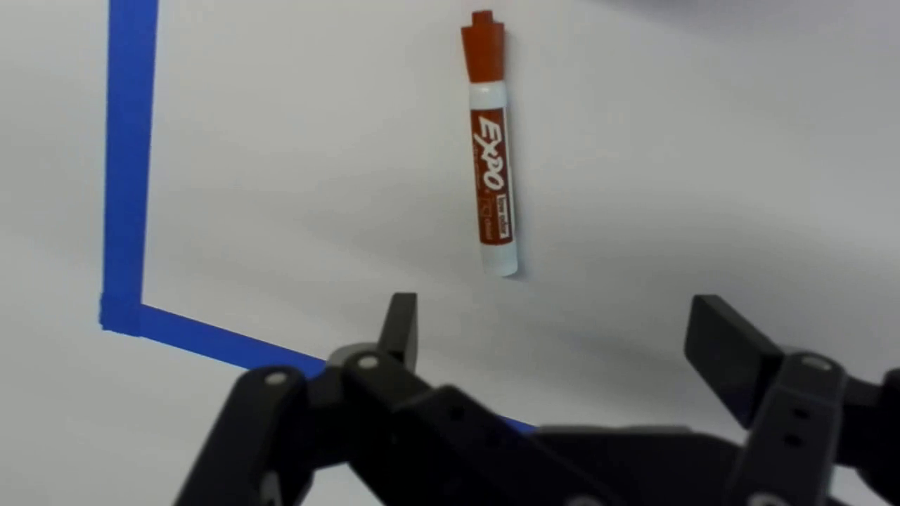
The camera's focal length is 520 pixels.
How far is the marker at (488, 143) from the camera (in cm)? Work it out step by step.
True size ≈ 1.6 cm
Endpoints: (472, 144), (507, 142)
Size in pixels = √((507 − 472)² + (144 − 142)²) = 35 px
Depth = focal length × true size ÷ size in pixels = 520 × 1.6 ÷ 35 = 23.8 cm
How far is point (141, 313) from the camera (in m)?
0.312
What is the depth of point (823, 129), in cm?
23.0
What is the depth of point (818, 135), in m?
0.231
